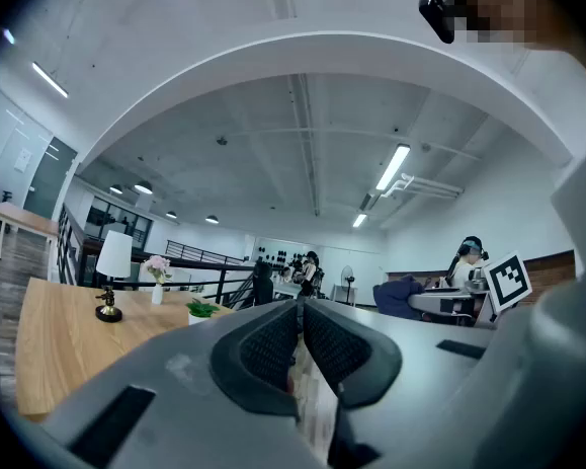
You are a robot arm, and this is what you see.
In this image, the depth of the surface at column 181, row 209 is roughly 626 cm.
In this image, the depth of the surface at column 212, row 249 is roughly 614 cm.
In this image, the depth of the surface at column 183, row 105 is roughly 195 cm.
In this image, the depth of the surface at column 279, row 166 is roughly 358 cm.
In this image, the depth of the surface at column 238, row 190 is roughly 505 cm.
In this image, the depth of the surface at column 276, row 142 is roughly 282 cm.
